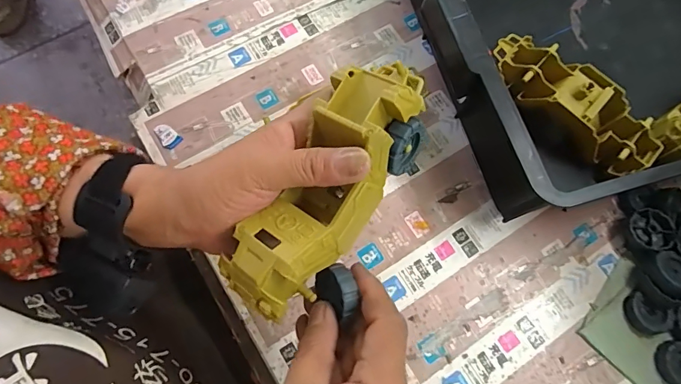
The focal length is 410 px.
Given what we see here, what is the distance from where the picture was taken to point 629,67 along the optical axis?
1.541 ft

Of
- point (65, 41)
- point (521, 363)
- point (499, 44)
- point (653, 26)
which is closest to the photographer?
point (521, 363)

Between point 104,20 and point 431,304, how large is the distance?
45.7cm

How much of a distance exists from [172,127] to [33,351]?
0.24 metres

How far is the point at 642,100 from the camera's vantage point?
0.46 meters

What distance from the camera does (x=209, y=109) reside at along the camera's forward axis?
1.373 feet

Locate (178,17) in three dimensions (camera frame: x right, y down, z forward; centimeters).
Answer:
(-17.9, -19.3, 45.0)

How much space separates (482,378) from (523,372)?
38 mm

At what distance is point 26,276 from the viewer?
0.907ft

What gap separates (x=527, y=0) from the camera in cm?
48.3

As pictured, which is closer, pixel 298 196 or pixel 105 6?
pixel 298 196

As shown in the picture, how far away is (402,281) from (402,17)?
0.969ft

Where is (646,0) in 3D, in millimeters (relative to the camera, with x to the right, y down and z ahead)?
(368, -231, 503)

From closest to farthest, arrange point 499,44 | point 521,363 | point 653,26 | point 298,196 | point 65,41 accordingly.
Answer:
point 298,196 < point 521,363 < point 499,44 < point 653,26 < point 65,41

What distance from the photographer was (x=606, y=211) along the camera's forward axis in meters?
0.42

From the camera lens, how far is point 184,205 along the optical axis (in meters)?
0.24

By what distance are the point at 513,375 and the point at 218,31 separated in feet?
1.47

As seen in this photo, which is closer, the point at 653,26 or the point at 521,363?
the point at 521,363

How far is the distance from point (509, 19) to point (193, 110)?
365 mm

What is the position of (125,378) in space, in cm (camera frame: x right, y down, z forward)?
(-14.2, 12.3, 27.2)

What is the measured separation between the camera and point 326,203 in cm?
27.7

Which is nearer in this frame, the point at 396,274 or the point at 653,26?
the point at 396,274

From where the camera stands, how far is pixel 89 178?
0.26m
